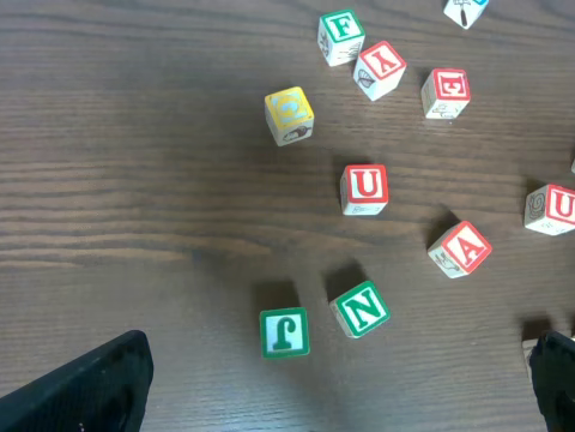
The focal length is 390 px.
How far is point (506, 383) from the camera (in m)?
0.29
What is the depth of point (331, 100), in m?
0.34
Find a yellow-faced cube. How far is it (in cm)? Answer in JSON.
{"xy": [289, 108], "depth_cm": 29.6}
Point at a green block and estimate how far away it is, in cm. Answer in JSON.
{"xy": [283, 322], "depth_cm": 25.3}
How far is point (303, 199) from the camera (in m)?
0.31
